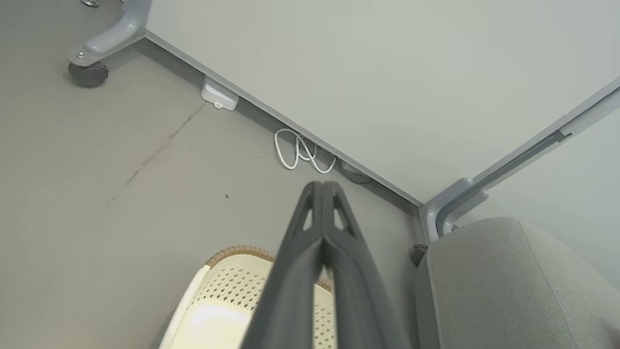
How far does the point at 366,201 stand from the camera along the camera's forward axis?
92.8 cm

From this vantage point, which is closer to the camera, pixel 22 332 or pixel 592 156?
pixel 22 332

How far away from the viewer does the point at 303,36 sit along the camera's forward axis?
672mm

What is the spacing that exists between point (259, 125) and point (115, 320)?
566 mm

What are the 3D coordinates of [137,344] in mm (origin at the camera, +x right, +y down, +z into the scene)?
(-237, 234, 424)

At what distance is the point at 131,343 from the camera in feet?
1.383

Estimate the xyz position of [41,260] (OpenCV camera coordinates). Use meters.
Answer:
(-0.367, 0.118, 0.423)

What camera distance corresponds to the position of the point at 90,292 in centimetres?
43.3

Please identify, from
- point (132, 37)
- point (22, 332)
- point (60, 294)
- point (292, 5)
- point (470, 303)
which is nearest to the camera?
point (22, 332)

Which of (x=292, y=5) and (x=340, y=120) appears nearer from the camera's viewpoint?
(x=292, y=5)

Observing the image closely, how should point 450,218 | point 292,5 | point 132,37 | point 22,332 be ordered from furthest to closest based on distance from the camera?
point 450,218 → point 132,37 → point 292,5 → point 22,332

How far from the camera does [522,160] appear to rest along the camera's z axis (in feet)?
2.619

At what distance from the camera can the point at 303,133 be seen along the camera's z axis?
84.7 cm

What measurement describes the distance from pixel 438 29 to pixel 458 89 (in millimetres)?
156

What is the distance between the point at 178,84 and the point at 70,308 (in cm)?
54.8

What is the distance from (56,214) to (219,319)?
0.969 ft

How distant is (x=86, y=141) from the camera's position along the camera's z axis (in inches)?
22.03

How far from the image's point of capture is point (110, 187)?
53.5cm

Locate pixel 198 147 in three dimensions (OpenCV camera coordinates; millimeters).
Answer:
(-247, -60, 692)

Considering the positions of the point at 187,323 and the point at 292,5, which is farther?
the point at 292,5

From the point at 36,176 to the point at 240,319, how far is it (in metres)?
0.394

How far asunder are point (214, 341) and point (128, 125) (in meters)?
0.449

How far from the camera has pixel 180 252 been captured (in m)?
0.532
